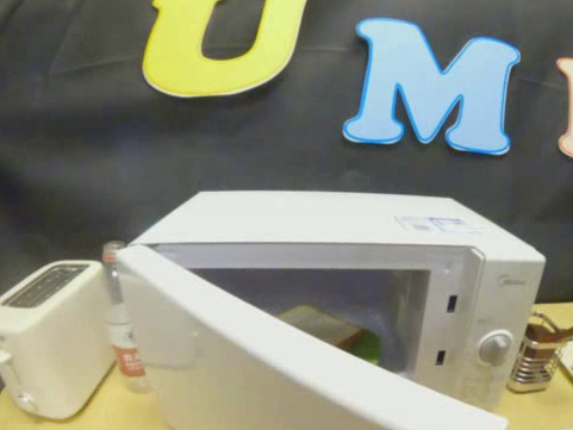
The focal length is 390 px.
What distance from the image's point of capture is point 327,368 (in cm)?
16.3

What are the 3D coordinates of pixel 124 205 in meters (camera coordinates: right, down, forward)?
(-0.321, -0.036, 0.704)

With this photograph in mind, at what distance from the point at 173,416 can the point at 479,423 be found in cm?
35.3

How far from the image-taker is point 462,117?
2.347 ft

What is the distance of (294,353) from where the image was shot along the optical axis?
0.177 m

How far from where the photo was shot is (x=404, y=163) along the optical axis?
0.734m

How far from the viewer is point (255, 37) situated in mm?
683

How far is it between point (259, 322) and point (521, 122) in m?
0.789

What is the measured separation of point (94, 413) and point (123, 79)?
654 millimetres

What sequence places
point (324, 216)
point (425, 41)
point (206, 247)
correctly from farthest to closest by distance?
1. point (425, 41)
2. point (324, 216)
3. point (206, 247)

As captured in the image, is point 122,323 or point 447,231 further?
point 122,323

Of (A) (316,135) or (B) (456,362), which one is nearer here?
(B) (456,362)

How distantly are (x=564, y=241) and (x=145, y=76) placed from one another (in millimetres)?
1005

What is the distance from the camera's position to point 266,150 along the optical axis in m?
0.725

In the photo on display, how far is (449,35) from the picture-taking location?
695mm

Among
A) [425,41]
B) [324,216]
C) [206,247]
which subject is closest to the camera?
[206,247]

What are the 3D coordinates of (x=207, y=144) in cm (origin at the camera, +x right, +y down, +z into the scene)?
(-15.6, -15.4, 71.4)

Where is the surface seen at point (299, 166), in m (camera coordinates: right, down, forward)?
(0.021, -0.106, 0.732)

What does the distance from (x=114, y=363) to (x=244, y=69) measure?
0.624 metres

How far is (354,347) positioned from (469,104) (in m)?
0.602

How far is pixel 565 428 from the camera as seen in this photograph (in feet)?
1.132

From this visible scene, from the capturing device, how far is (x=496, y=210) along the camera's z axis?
2.422ft

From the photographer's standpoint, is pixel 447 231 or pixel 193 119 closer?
pixel 447 231
